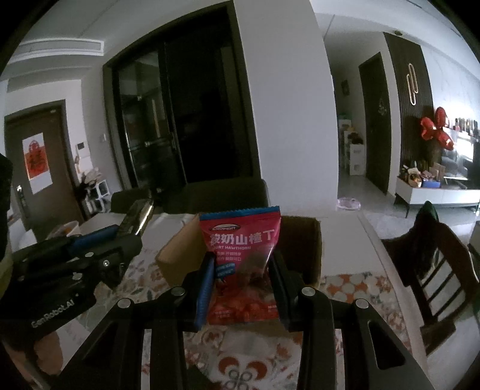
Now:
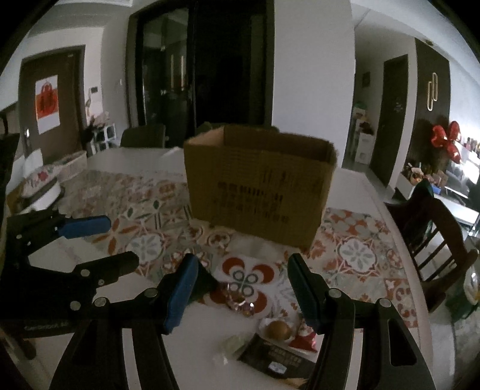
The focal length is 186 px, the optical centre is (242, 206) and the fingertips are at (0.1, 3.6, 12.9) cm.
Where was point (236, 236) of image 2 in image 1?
[229, 333]
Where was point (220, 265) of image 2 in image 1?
[216, 365]
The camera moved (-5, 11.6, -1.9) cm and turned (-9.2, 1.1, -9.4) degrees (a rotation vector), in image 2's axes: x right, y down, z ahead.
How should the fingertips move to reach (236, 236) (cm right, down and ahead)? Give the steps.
In image 1: (229, 333)
Lens distortion: too large to triangulate
Depth: about 31.6 cm
Right of the camera = (x - centre x) * depth / focal length = (236 - 242) * 31.6 / 186 = -1.0 cm
Down from the camera = (y - centre y) * depth / focal length = (236 - 206) * 31.6 / 186 = 5.1 cm
From the fingertips = (right, down, depth) - fingertips = (-1.0, 5.1, 31.6) - (0.1, 3.6, 12.9) = (-1.1, 1.5, 18.7) cm
Between the fingers? no
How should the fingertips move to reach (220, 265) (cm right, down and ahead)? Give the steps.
In image 1: (216, 365)
Lens distortion: too large to triangulate
Depth: about 26.4 cm
Right of the camera: about -3.2 cm
Down from the camera: about 8.7 cm
From the fingertips = (right, down, depth) - fingertips = (-3.2, 8.7, 26.4) - (0.1, 3.6, 12.9) = (-3.3, 5.1, 13.5) cm
Between the fingers? no
